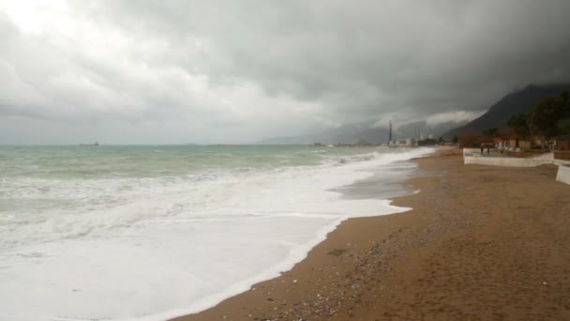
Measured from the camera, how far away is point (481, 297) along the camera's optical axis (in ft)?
11.5

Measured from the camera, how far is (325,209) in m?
9.29

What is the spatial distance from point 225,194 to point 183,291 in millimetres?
8584

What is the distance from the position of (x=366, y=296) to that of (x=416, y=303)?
58cm

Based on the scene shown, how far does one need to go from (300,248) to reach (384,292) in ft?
7.25

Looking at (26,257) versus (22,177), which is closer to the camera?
(26,257)

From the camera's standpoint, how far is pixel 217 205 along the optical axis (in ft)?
34.1

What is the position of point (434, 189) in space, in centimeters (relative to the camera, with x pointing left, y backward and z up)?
(-675, -1308, -129)

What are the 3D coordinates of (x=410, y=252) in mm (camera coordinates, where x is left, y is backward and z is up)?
(-2212, -5117, -1615)

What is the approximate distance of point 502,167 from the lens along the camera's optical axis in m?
23.7

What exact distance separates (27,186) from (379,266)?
16.7 m

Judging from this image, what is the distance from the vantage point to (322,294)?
3.69m

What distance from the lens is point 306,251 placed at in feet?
18.0

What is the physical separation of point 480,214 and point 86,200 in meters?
13.2

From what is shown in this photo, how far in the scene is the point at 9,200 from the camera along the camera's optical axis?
10539 millimetres

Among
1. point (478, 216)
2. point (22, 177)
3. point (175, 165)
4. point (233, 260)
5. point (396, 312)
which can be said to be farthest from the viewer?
point (175, 165)

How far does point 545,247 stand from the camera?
5.12 metres

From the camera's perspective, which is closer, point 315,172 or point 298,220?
point 298,220

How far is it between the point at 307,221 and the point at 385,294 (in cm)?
430

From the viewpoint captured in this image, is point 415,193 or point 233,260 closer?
point 233,260

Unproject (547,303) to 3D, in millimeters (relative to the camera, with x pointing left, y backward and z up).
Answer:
(-3012, -3316, -1638)

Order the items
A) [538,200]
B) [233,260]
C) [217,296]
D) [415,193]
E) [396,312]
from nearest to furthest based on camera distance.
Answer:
[396,312], [217,296], [233,260], [538,200], [415,193]

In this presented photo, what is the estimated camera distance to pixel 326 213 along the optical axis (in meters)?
8.73
